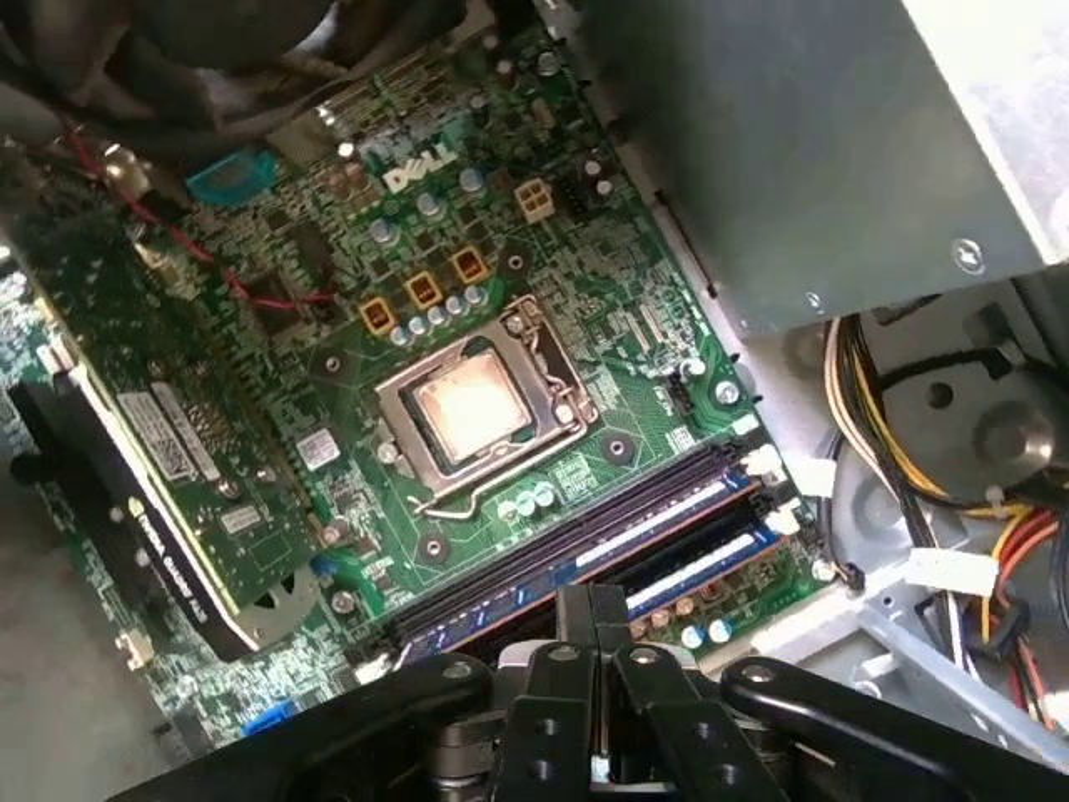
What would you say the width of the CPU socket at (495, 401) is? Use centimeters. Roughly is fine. Maybe 5 cm.
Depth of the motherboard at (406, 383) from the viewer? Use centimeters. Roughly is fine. 23 cm from the camera.
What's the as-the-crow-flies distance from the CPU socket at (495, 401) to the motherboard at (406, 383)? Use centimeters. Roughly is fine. Best guess: 3 cm.
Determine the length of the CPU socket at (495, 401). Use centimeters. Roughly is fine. About 7 cm.
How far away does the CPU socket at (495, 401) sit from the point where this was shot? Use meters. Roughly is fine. Somewhere near 0.23 m.
